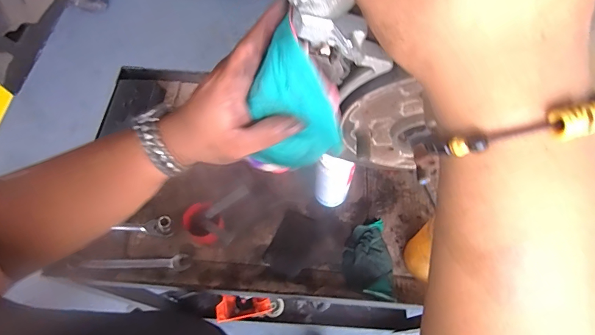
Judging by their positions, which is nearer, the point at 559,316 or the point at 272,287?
the point at 559,316

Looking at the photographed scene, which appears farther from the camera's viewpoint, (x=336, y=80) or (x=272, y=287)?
(x=272, y=287)

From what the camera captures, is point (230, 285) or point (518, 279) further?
point (230, 285)

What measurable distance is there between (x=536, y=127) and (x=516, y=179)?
0.063ft

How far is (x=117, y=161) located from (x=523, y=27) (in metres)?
0.314

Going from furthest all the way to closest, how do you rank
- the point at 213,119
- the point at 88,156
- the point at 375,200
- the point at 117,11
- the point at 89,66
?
the point at 117,11
the point at 89,66
the point at 375,200
the point at 88,156
the point at 213,119

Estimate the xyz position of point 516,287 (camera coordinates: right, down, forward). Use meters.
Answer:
(0.082, 0.045, 0.138)

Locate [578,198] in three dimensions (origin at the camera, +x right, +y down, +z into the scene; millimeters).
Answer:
(99, 11, 129)

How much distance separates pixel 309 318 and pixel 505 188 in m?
1.311

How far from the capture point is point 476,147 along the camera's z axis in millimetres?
131

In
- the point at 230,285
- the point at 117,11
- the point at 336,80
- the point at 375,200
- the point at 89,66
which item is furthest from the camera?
the point at 117,11

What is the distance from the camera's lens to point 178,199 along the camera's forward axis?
0.726 m

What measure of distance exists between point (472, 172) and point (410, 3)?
0.066m

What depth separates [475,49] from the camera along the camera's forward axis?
0.404 ft

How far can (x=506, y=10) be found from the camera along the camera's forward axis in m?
0.114

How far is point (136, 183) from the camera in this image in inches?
13.20

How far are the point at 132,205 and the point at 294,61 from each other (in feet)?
0.752

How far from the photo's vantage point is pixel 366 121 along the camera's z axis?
0.292 metres

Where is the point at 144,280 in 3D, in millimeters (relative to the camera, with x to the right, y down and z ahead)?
(-260, 192, 622)

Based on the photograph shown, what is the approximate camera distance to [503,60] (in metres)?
0.122

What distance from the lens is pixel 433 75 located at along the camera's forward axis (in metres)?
0.138

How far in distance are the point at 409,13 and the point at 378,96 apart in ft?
0.435

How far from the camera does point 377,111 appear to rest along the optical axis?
11.03 inches
